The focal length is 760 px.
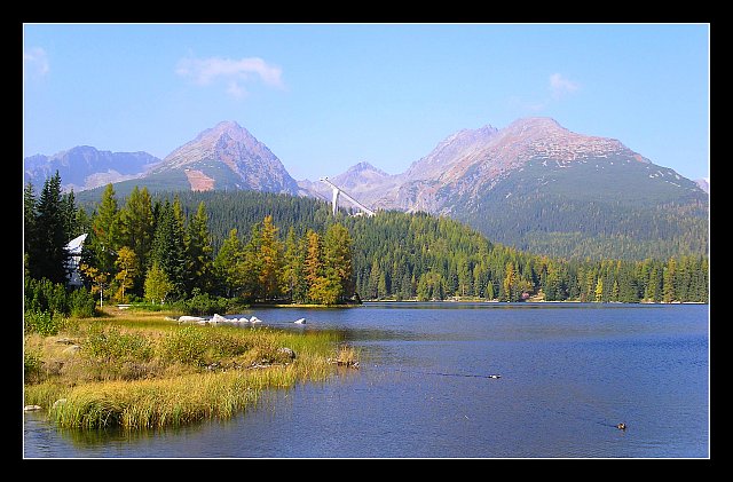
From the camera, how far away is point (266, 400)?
88.5 ft

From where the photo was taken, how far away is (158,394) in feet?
77.1

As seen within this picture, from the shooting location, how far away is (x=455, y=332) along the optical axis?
199ft

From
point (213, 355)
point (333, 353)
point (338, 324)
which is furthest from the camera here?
point (338, 324)

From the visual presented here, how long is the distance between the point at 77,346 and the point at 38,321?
4907mm

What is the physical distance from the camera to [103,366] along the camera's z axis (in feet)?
90.4

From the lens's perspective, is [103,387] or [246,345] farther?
[246,345]

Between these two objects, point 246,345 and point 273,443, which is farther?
point 246,345

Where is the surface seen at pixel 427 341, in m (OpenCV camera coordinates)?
(4.15, 6.83, 51.28)

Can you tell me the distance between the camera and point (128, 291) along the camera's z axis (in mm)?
70250

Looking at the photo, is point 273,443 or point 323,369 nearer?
point 273,443

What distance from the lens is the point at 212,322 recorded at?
54.2 meters

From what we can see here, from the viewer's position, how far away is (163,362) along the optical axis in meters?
29.7

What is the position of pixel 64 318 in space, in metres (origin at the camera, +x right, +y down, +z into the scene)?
(-15.69, 4.05, 39.31)

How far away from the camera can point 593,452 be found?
2131 cm

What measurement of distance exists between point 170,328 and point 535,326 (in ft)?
127

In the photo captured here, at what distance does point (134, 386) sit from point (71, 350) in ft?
20.7

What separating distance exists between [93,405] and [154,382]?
3.91 m

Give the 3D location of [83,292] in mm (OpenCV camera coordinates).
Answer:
(-18542, 3371, 49469)

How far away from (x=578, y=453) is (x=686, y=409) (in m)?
8.47

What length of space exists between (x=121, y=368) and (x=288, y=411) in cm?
696

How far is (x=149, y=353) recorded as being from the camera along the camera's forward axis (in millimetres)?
29891

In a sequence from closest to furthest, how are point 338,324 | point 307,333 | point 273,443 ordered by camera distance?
1. point 273,443
2. point 307,333
3. point 338,324
